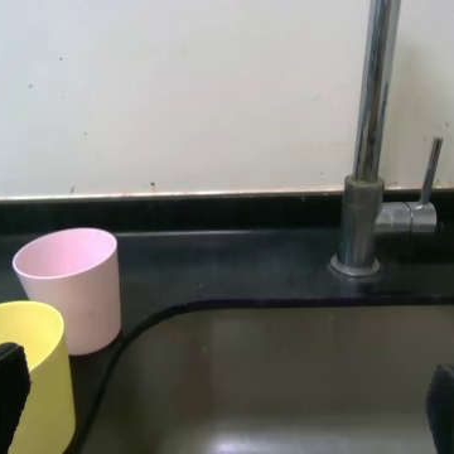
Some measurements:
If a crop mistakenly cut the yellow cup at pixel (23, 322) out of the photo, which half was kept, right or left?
right
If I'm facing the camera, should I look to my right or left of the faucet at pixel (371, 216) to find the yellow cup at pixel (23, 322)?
right
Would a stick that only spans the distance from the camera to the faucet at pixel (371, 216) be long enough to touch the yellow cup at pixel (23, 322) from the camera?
yes
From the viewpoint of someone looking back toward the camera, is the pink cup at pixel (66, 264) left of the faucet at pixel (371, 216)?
no
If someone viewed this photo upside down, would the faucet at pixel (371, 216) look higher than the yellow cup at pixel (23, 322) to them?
no
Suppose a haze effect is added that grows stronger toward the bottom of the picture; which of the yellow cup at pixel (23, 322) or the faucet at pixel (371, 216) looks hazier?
the yellow cup
